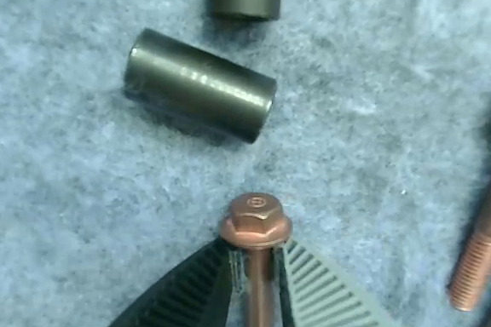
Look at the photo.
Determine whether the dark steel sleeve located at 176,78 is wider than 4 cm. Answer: no
